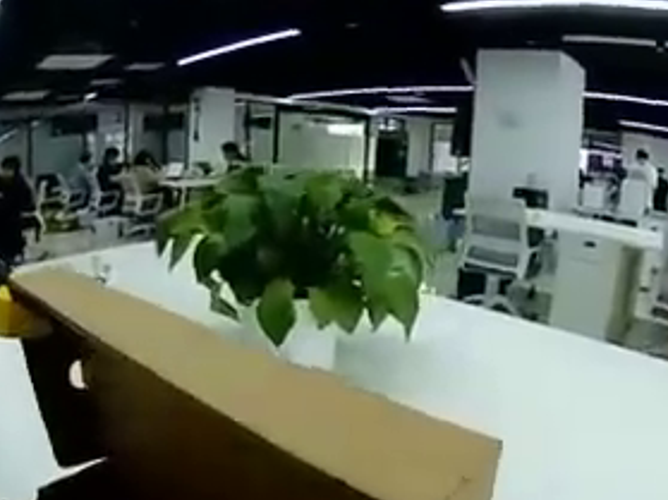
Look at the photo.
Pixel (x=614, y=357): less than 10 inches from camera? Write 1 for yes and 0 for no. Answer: 0
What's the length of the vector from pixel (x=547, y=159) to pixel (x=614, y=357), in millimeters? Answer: 4931 millimeters
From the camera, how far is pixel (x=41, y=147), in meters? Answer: 5.696 meters
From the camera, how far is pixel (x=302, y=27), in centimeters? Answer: 516.7 centimeters
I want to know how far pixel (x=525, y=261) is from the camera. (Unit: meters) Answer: 3.120 meters
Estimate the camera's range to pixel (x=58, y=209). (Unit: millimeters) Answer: 5446 millimeters
